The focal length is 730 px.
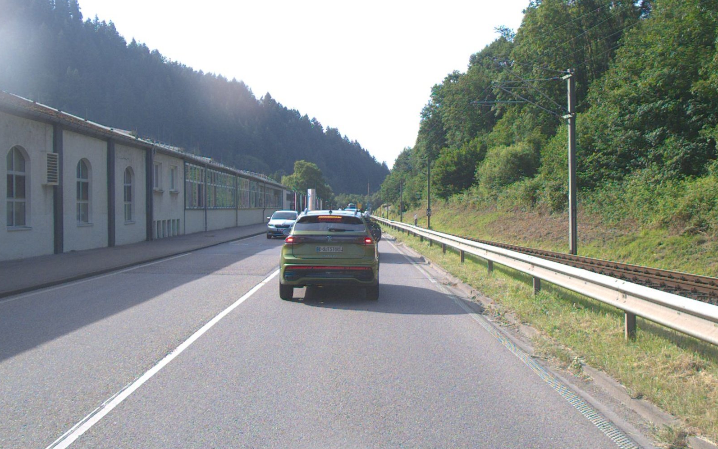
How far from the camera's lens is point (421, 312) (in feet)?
37.2

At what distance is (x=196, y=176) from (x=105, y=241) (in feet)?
51.8

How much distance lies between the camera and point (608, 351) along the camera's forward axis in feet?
24.8

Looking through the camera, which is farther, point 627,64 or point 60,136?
point 627,64

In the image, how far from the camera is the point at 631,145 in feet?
137

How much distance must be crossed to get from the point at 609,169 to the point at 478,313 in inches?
1490

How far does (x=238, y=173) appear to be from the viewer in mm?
57501

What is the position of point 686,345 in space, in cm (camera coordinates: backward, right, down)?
(-729, 327, 115)

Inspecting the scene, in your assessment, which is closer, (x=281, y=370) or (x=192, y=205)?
(x=281, y=370)

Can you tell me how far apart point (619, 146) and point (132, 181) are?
29.5 meters

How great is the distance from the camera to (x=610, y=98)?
42.3m

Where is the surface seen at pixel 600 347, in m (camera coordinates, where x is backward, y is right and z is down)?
(-7.75, 2.56, 1.25)

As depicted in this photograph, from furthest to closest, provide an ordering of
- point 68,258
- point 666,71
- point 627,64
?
point 627,64, point 666,71, point 68,258

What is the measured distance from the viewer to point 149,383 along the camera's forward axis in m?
6.59

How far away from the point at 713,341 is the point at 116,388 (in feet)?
16.3

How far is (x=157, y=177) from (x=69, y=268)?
58.4ft

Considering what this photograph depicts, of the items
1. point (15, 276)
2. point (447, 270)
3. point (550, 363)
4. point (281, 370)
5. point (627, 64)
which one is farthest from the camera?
point (627, 64)

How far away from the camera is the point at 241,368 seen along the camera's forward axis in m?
7.20

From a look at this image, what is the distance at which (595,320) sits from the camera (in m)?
9.14

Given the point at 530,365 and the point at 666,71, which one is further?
the point at 666,71

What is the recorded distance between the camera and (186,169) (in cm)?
4552

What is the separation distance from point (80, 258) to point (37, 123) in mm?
3950

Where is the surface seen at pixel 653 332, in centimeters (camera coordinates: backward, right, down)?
(-855, 345, 121)
